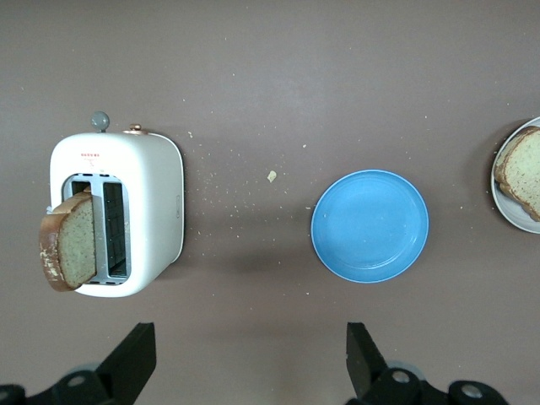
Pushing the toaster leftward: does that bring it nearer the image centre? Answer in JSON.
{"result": "no"}

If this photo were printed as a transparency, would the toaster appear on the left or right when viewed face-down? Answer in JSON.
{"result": "right"}

